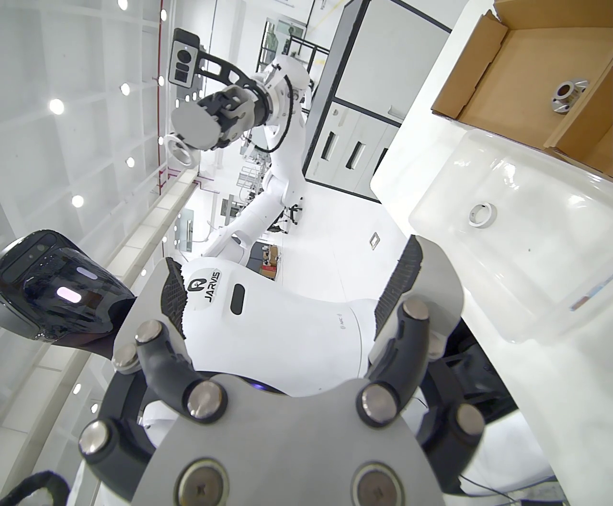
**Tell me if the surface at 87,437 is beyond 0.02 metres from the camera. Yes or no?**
yes

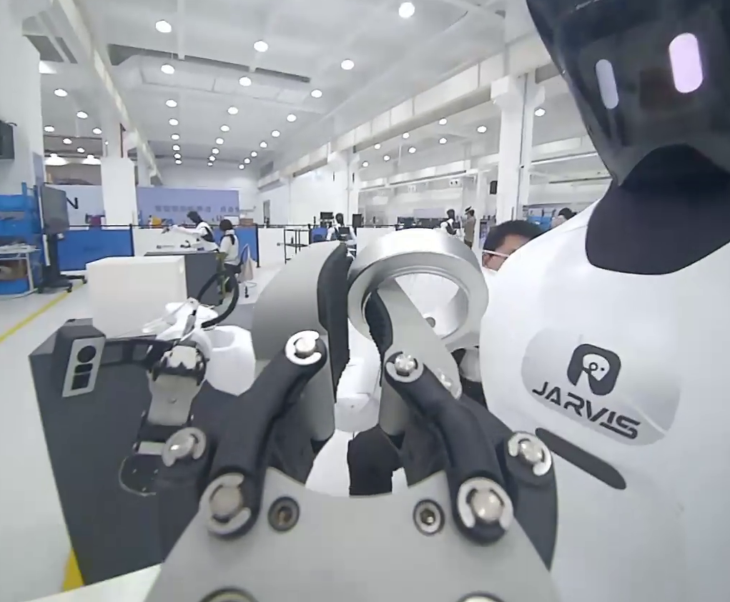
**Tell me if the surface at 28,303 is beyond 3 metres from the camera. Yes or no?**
yes

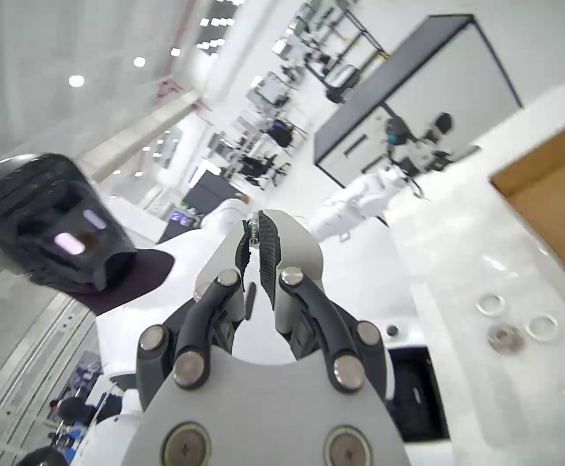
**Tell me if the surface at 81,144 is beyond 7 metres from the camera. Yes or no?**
no

